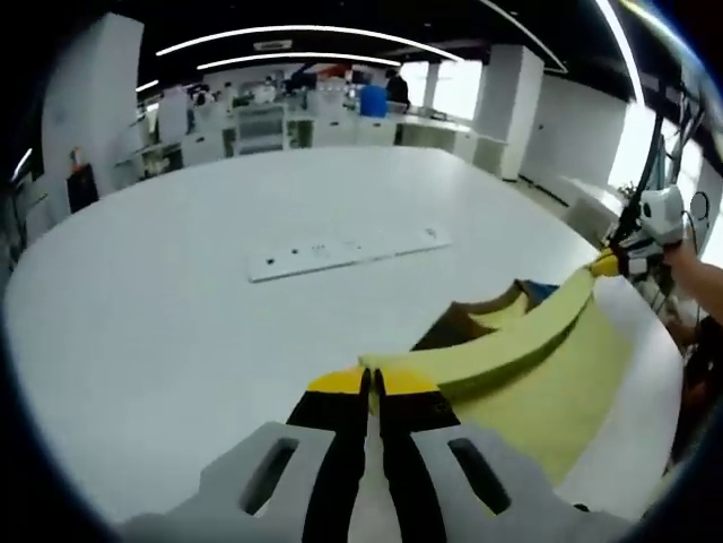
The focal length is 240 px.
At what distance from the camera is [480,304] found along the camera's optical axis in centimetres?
24.2

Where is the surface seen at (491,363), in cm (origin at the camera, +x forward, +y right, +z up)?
(14.0, 8.2, -6.5)

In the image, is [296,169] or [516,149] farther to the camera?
[516,149]

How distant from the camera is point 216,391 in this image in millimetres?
142

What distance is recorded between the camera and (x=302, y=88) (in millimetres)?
4263

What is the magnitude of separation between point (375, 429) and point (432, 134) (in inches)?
123.68

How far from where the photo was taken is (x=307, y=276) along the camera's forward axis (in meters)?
0.254

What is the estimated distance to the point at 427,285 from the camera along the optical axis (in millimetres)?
261

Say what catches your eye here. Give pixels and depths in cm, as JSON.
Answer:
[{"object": "white table", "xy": [170, 283], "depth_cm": 21.6}]

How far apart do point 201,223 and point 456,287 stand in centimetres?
39.2

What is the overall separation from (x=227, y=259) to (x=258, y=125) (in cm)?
183.2

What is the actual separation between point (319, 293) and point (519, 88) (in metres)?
4.222

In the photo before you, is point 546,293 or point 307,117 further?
point 307,117

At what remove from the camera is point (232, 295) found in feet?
0.717

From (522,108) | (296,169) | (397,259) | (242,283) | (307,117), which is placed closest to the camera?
(242,283)

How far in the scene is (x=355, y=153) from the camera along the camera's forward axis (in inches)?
26.74

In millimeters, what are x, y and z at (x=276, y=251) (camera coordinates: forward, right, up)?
(279, -117, 20)

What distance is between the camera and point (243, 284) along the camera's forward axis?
0.232m
